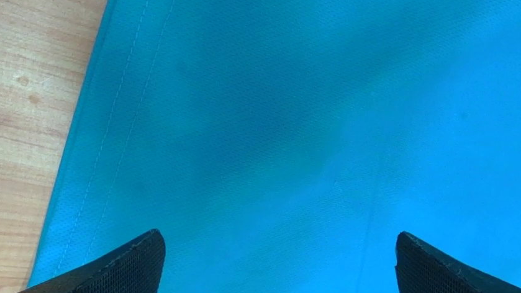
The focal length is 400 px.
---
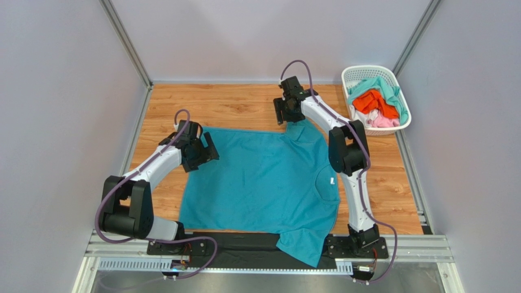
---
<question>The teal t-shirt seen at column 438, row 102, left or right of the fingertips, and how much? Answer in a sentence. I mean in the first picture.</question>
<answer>The lateral offset of the teal t-shirt seen at column 438, row 102 from the gripper fingertips is 76mm to the right.</answer>
